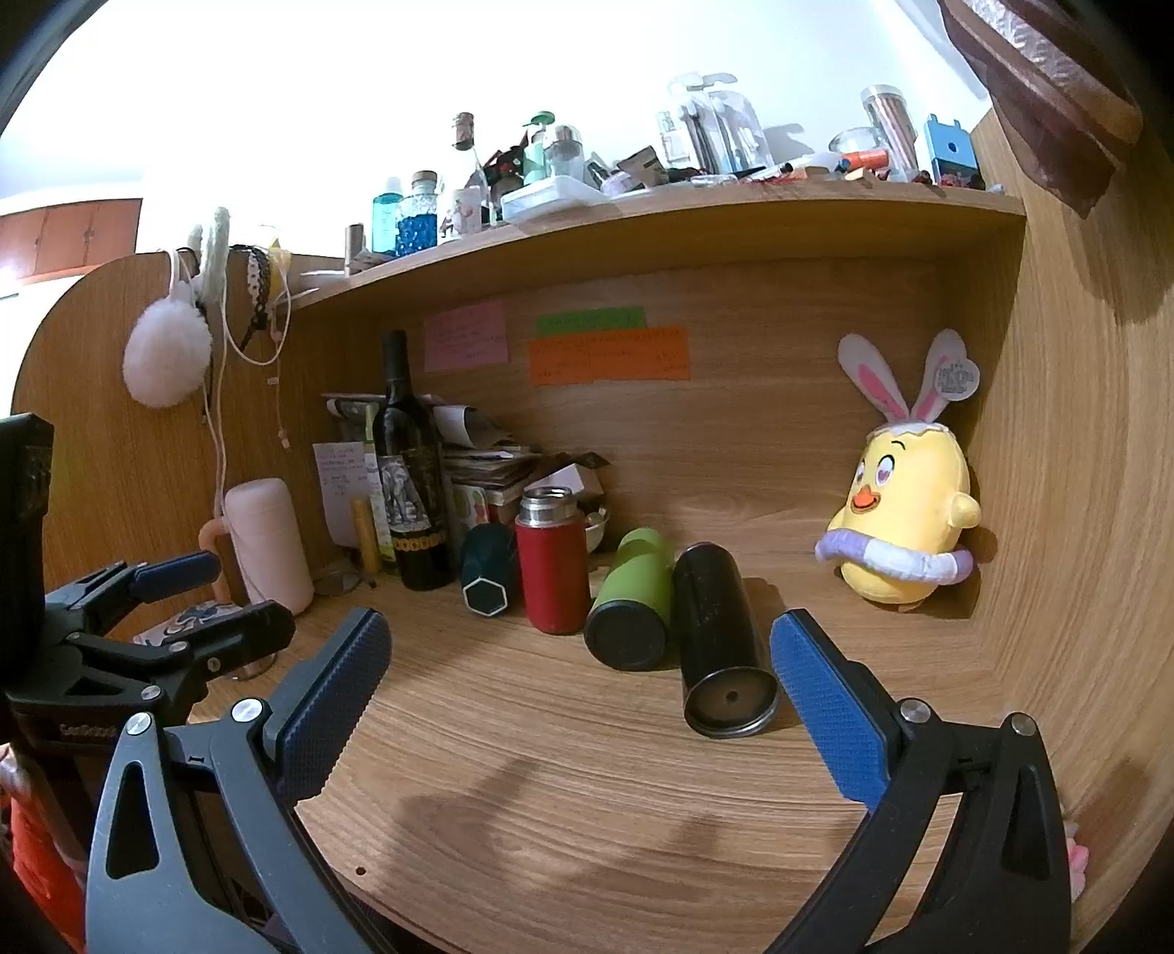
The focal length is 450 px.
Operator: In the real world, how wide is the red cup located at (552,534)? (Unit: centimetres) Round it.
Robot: 6
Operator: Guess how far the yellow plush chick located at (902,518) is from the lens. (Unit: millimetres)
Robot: 315
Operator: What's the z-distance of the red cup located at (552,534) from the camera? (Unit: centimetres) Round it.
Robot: 38
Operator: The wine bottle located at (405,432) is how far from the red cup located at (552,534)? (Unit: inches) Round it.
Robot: 8
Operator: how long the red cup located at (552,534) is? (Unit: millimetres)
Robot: 133
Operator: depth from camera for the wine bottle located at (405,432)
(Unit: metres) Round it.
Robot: 0.46
